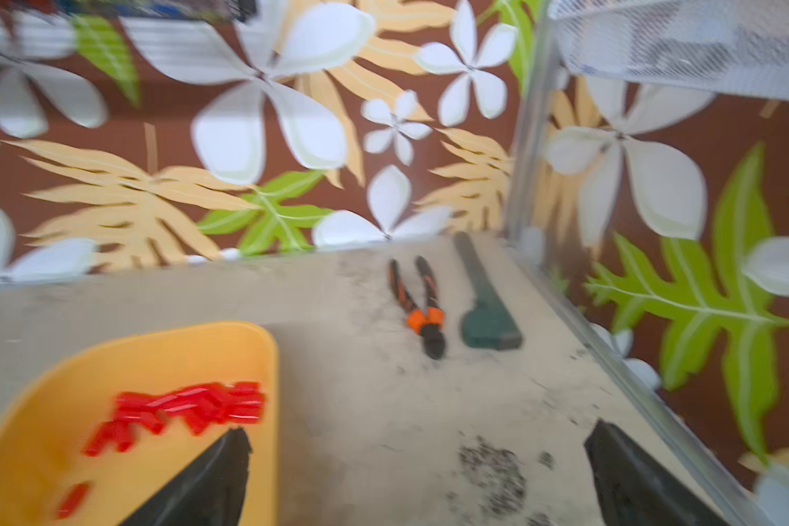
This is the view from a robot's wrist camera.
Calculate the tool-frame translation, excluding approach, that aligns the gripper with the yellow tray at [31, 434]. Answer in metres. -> 0.254 metres to the left, 0.115 metres down
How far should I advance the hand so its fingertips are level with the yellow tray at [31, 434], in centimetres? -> About 8.9 centimetres
